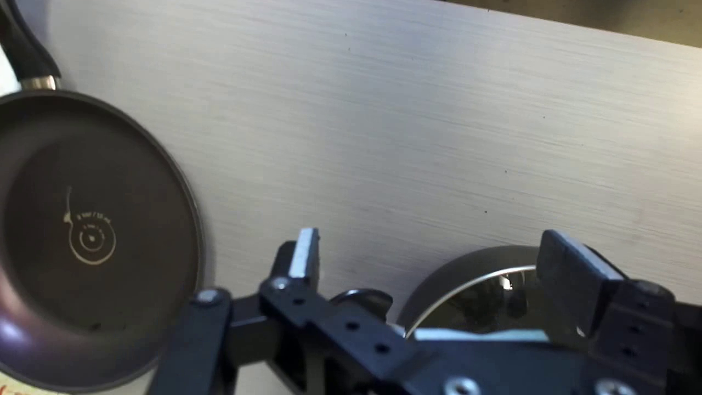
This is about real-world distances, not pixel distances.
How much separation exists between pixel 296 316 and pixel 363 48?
1.179ft

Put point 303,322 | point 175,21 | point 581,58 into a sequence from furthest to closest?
point 175,21 > point 581,58 > point 303,322

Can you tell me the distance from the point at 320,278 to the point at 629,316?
1.190ft

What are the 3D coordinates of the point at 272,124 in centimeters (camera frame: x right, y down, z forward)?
(-8.5, -7.9, 42.9)

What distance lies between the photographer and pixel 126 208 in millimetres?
448

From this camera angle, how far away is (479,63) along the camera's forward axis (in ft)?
1.30

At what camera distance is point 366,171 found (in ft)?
1.38

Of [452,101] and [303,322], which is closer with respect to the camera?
[303,322]

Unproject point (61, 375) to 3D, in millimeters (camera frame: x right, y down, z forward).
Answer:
(-316, 191, 437)

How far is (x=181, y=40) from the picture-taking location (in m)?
0.43

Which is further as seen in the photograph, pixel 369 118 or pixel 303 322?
pixel 369 118

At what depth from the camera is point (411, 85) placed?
40.7 cm

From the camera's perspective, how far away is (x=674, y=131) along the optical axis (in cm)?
38.1

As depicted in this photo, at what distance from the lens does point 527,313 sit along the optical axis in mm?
388

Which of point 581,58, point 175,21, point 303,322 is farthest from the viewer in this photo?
point 175,21

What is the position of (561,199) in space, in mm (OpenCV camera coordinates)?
(208, 1, 400)

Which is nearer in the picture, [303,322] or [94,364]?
[303,322]

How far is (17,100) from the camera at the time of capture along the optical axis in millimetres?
400

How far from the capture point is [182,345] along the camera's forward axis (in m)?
0.09

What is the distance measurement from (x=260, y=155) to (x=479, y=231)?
0.24 metres

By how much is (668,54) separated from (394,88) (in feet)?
0.84

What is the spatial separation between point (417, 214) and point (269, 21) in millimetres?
253

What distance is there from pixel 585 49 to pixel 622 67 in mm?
39
